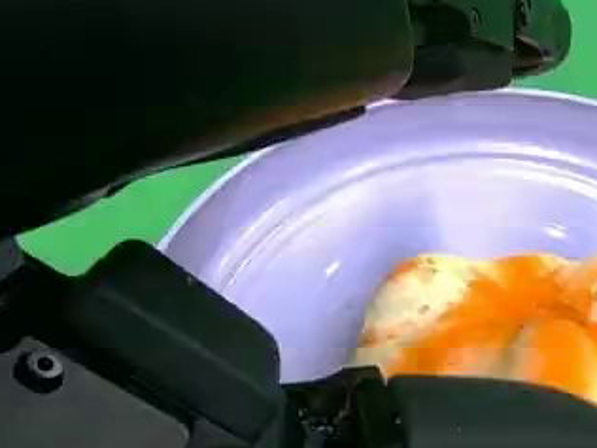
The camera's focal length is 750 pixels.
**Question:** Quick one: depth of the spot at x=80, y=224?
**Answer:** Approximately 12.2 inches.

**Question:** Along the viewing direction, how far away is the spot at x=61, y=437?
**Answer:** Approximately 3.5 inches.

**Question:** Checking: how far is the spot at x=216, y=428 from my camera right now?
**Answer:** Approximately 3.7 inches.

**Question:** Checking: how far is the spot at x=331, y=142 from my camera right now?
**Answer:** Approximately 10.9 inches.

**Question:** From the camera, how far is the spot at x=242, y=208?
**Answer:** Approximately 10.5 inches.

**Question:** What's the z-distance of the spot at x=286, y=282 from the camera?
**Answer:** Approximately 9.9 inches.

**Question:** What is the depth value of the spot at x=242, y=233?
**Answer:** Approximately 10.4 inches.

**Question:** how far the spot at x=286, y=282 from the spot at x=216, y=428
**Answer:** Approximately 6.2 inches.

